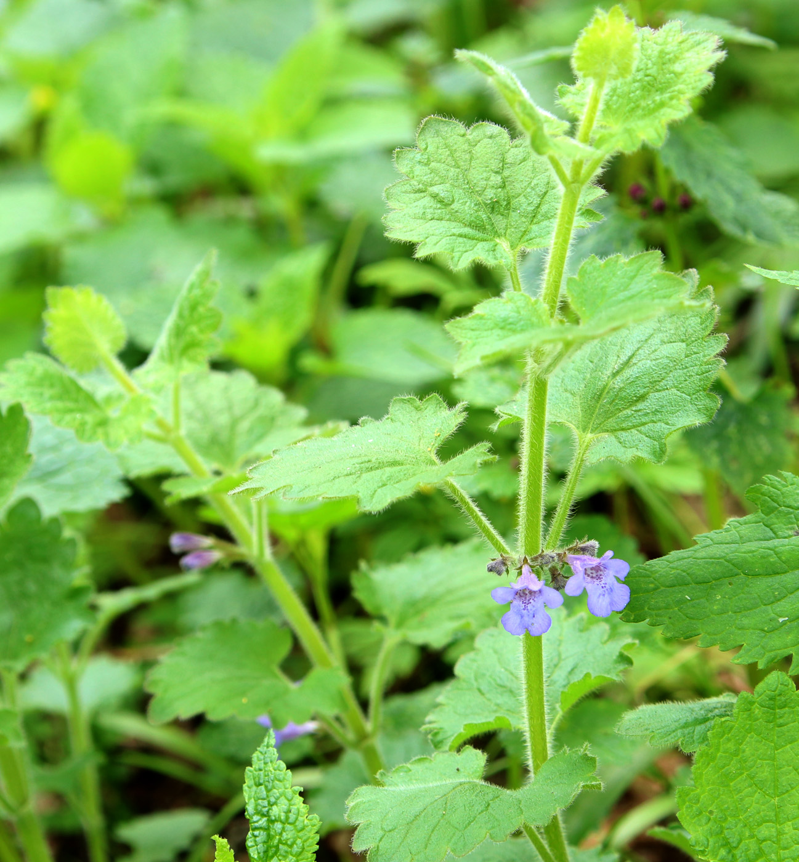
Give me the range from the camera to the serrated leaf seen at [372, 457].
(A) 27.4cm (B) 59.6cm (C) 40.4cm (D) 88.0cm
A
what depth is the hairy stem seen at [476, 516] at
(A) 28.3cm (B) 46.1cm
A
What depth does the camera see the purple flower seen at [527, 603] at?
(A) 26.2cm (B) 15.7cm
A
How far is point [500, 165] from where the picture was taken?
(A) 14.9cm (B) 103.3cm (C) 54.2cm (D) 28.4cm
D
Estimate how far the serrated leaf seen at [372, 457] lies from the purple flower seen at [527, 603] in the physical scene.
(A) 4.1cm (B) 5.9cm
A
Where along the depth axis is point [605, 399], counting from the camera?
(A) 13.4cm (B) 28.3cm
B
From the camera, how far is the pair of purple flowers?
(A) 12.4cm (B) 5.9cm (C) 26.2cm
C
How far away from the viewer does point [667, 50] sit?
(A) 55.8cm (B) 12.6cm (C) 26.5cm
C
